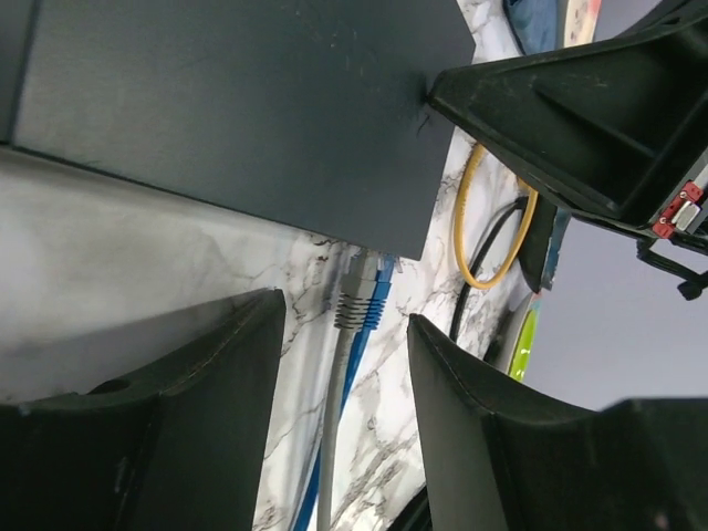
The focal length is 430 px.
**Question:** If I'm looking through this camera, how far away is the blue plug at (382, 290), in centimeters?
**Answer:** 18.9

**Question:** Estimate the distance between the fingertips and the grey plug at (356, 300). Report lengths in centimeters.
**Answer:** 2.5

**Question:** How far to the side of the end effector does the blue plug at (382, 290) lie, in centimeters? Use signs: + is right.
**Answer:** 1.7

